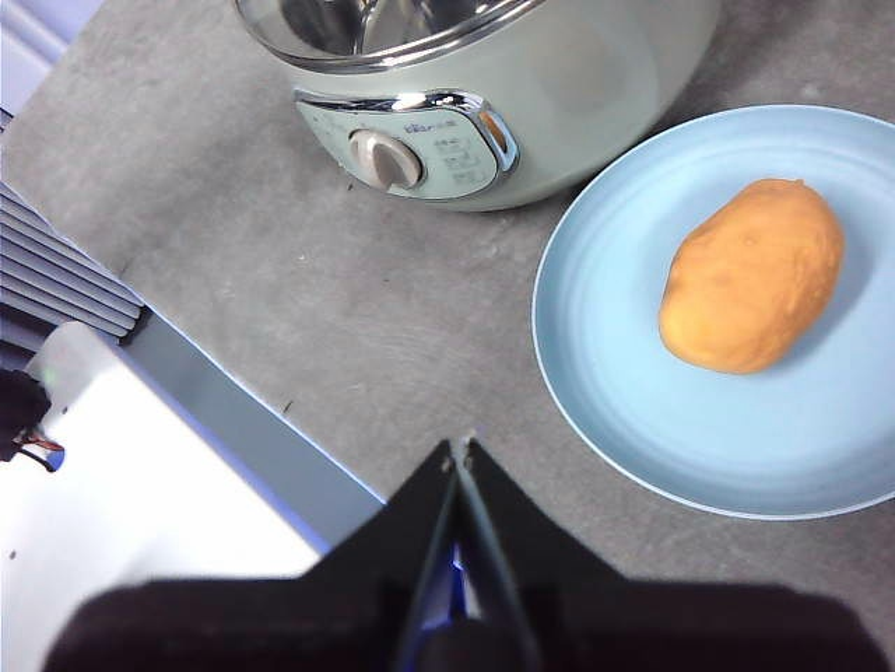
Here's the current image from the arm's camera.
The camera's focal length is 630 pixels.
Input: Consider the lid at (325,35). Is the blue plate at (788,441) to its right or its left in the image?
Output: Right
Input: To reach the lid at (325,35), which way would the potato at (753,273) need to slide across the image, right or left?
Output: Left
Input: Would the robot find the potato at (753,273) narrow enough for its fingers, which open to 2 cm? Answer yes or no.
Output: No
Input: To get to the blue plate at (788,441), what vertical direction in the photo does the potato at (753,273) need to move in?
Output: Down
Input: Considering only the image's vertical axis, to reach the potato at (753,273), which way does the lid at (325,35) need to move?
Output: Down
